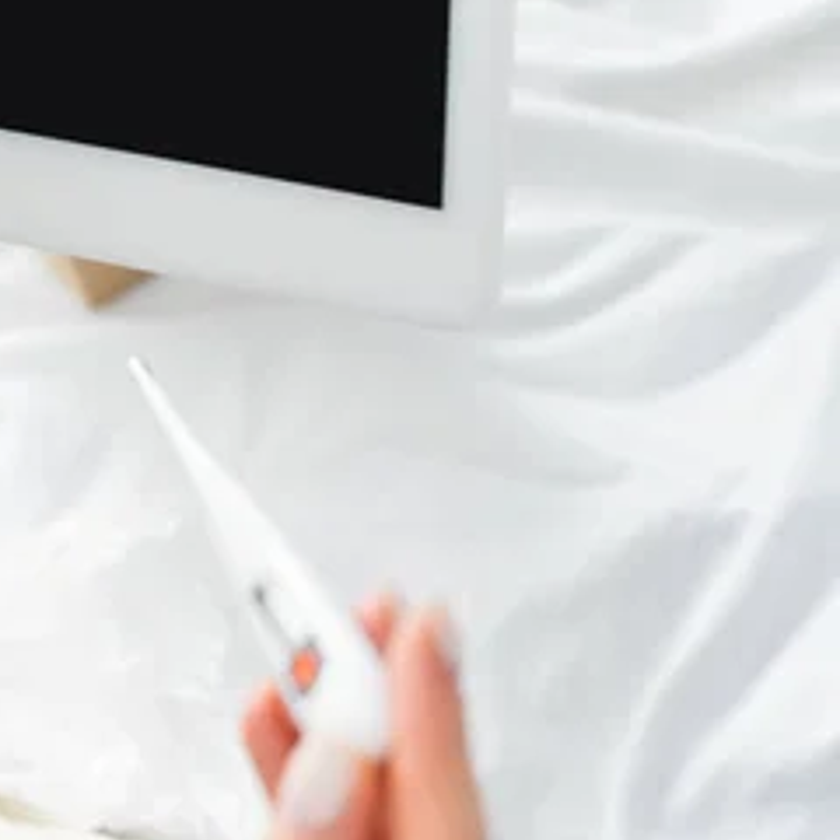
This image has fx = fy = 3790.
From the viewpoint of this photo, the digital thermometer near <285, 600> is 691mm away.
